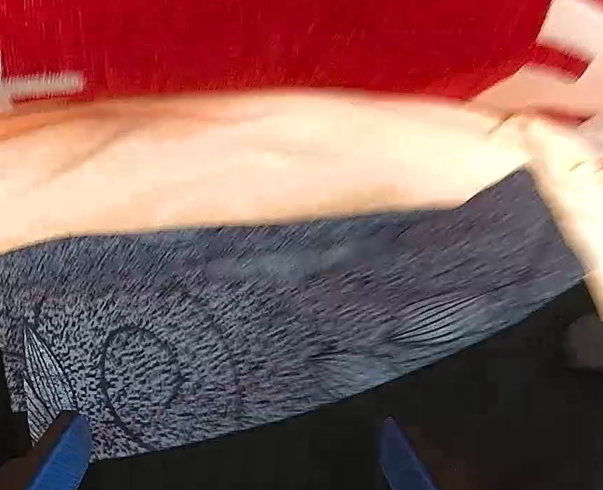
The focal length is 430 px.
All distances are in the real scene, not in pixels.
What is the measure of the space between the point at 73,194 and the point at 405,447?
0.188m

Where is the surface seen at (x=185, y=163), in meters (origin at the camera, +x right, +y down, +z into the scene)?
(-0.058, -0.042, 0.212)

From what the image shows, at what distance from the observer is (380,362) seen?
0.623ft

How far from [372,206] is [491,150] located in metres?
0.105

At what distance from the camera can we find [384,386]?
0.616 feet

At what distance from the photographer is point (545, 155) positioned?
272mm

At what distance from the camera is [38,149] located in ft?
0.643

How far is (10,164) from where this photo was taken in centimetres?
19.1

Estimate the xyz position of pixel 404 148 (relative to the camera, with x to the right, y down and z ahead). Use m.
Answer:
(0.061, -0.057, 0.244)

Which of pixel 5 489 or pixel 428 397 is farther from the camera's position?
pixel 428 397

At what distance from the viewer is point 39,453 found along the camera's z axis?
75 millimetres

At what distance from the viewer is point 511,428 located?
7.25 inches

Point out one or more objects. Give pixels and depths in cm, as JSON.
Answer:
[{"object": "peach sheet", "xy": [125, 186], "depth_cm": 20.1}]

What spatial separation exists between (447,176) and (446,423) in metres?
0.139

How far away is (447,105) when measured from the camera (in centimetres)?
26.3

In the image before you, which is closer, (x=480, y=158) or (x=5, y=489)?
(x=5, y=489)

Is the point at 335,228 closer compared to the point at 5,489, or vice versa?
the point at 5,489

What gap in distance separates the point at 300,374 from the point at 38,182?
16.3 cm
